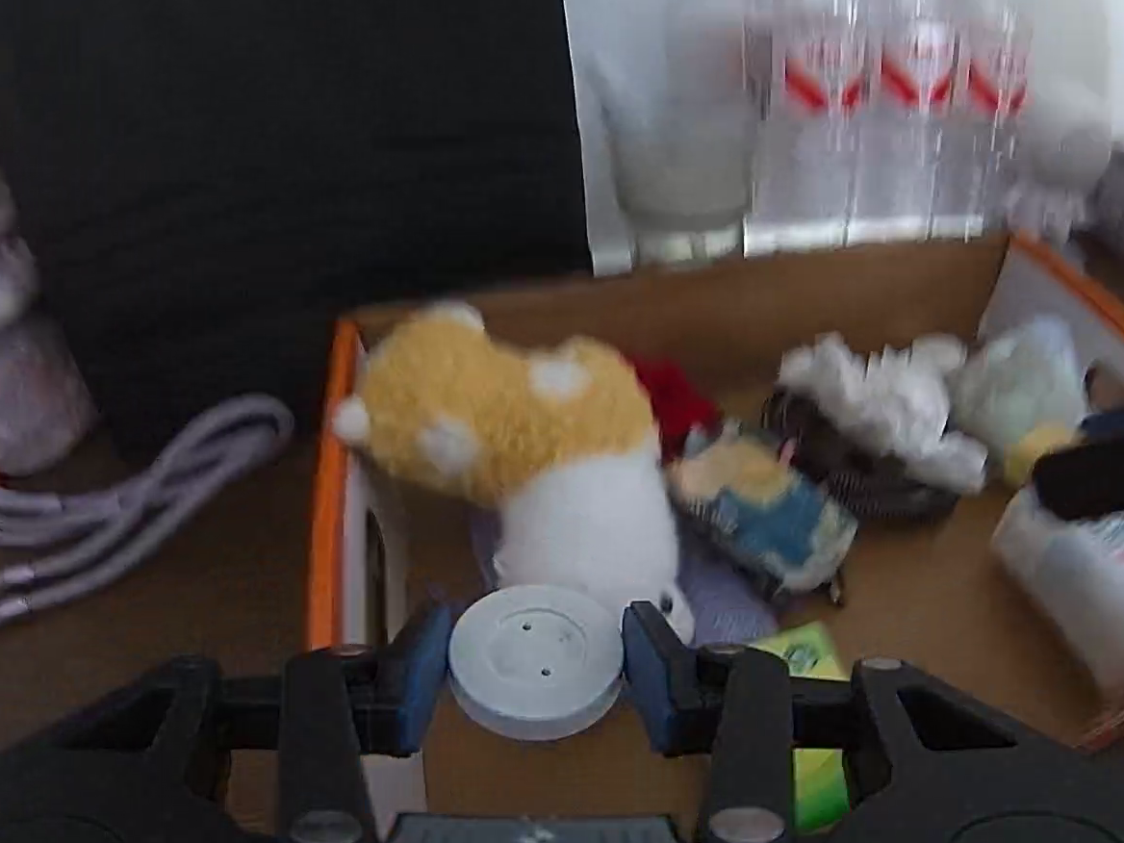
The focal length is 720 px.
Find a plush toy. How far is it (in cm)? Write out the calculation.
Location: (543, 462)
Edges: (344, 403), (668, 498)
Apparent size = √((668 - 344)² + (498 - 403)²) = 338 px
True size ≈ 10.8 cm
Distance = focal length × true size / apparent size = 720 × 10.8 / 338 = 23.0 cm
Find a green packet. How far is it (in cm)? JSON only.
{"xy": [812, 654], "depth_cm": 20.4}
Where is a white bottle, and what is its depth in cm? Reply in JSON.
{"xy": [1111, 577], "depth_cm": 18.0}
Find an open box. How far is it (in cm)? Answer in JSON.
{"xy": [831, 298], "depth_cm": 31.0}
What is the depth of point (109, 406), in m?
0.317
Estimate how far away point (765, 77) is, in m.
0.330
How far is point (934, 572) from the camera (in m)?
0.243
